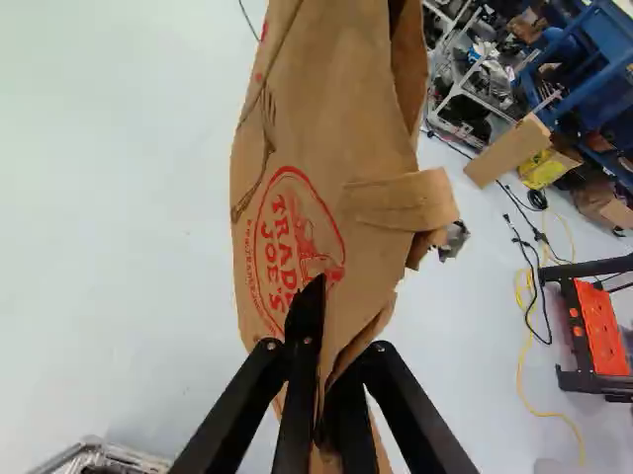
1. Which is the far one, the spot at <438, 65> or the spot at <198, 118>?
The spot at <438, 65>.
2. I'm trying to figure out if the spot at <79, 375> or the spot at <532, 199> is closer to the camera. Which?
The spot at <79, 375>.
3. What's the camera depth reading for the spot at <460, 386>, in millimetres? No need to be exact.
1024 mm.
